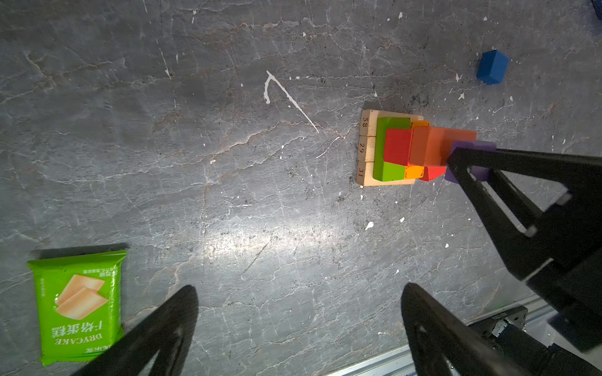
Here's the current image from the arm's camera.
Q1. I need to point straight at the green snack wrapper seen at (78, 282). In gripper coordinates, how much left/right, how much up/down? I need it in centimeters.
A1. Move 15.8 cm left and 4.3 cm down.

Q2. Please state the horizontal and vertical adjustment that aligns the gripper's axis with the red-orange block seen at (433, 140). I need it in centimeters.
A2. Move the gripper 10.6 cm right and 3.8 cm up.

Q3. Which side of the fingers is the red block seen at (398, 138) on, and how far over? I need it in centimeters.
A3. About 9.0 cm right, I think.

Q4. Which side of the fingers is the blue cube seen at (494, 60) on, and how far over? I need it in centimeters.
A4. About 24.5 cm right, I think.

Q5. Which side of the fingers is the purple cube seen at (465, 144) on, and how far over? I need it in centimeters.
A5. About 12.4 cm right, I think.

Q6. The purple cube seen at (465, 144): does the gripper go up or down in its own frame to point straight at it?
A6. In the gripper frame, pointing straight at the purple cube seen at (465, 144) requires the gripper to move up.

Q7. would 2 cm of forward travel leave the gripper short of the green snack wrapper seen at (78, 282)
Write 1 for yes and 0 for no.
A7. 1

